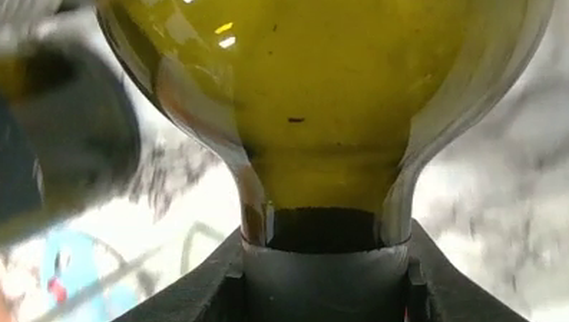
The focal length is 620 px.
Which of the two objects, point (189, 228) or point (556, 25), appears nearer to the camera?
point (556, 25)

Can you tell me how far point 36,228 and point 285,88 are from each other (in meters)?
0.17

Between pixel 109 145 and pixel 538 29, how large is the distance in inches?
7.32

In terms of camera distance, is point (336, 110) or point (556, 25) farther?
point (556, 25)

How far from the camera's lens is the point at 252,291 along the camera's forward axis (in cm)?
10.8

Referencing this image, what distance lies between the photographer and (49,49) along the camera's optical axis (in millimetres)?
248

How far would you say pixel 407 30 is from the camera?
8.3 centimetres

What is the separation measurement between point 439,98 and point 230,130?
32 millimetres

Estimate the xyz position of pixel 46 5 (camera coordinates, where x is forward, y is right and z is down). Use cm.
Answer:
(20.0, -7.2, -4.8)

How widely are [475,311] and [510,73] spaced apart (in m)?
0.04

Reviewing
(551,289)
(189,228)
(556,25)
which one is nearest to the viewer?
(556,25)

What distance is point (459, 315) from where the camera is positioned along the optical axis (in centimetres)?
8.5

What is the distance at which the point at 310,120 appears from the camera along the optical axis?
90mm

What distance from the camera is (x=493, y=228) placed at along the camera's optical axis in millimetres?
183

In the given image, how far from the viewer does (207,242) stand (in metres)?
0.26

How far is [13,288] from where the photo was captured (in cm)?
36.6

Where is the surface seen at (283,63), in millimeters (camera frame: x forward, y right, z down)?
(85, 0, -13)

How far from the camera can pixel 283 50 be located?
0.277 ft

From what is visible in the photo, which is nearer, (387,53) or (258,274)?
(387,53)

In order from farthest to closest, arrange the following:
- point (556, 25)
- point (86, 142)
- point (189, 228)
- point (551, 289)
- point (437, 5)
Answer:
1. point (189, 228)
2. point (86, 142)
3. point (551, 289)
4. point (556, 25)
5. point (437, 5)

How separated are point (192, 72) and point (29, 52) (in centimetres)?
17.1

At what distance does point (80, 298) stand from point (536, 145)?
0.25 meters

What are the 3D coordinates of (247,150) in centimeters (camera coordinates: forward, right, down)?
(9.8, -0.5, -0.2)
